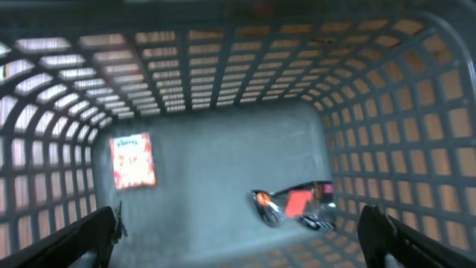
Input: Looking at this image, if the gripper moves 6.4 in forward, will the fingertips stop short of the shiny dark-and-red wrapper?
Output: Yes
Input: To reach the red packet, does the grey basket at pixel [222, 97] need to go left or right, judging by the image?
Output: Left
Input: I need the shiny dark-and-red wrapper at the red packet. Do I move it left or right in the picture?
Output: Left
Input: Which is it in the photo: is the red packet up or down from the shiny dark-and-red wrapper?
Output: Up
